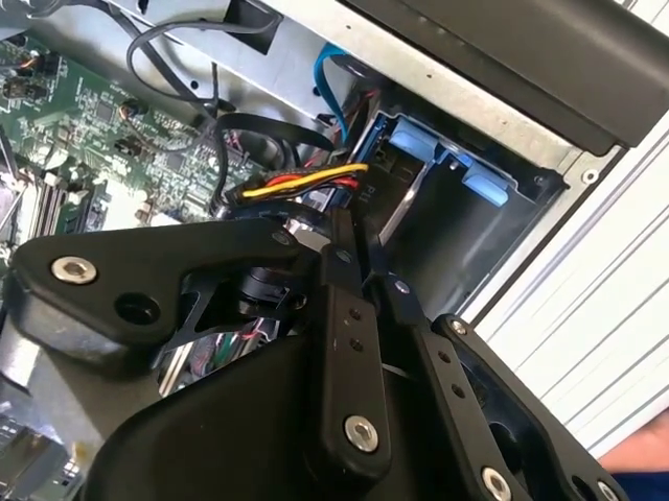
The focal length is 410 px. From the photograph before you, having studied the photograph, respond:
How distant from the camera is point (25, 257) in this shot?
0.067 meters

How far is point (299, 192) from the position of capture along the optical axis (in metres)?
0.149

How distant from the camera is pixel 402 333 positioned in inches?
3.97

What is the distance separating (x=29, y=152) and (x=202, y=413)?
34.6 cm

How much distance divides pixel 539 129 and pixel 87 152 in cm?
31.2

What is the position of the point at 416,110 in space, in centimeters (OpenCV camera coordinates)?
(2.9, -5.0, 14.6)

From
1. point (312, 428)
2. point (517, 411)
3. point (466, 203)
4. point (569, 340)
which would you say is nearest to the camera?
point (312, 428)

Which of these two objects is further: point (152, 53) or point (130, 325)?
point (152, 53)

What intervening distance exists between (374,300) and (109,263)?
0.233 ft

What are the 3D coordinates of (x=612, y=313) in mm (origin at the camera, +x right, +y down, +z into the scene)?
(229, 53, 337)

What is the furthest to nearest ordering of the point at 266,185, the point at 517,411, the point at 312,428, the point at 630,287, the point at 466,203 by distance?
the point at 630,287 > the point at 466,203 > the point at 266,185 > the point at 517,411 > the point at 312,428

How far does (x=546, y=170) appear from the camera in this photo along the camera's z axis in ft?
0.459

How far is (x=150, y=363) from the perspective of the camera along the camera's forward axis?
0.228 ft

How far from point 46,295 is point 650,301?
1.316ft

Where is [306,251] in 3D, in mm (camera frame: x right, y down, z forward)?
(-8, 0, 118)

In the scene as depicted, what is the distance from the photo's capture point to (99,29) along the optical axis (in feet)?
0.930

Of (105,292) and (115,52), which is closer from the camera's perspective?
(105,292)

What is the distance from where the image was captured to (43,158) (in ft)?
1.037

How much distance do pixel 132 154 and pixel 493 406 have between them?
30.1 cm

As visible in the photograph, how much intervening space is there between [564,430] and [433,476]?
1.55 inches

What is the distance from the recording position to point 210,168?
0.305 m

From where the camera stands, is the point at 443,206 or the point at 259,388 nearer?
the point at 259,388

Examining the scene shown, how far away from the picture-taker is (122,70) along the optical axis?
293 millimetres
